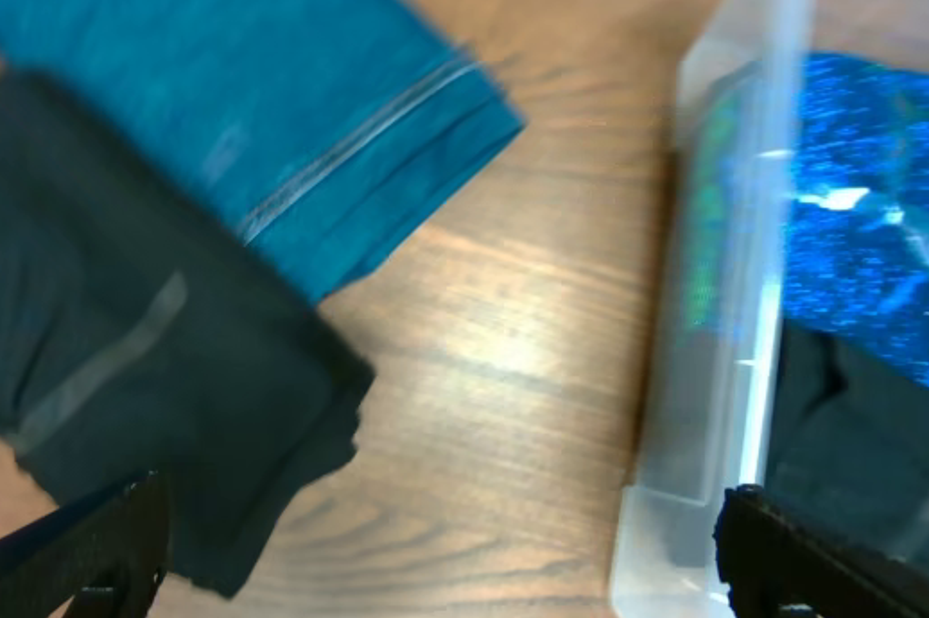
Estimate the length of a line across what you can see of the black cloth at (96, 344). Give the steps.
Physical size ≈ 14.1 cm
Edges: (12, 444), (206, 215)
Size in the image = √((206 - 12)² + (444 - 215)²) = 300 px
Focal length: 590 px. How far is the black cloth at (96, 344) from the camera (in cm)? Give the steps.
Depth = focal length · physical size / size in the image = 590 · 14.1 / 300 = 27.7 cm
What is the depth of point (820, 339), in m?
0.29
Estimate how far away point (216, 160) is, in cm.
28.7
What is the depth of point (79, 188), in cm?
25.9
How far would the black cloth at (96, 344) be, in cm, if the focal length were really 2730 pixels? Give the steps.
Depth = focal length · physical size / size in the image = 2730 · 14.1 / 300 = 128.3 cm
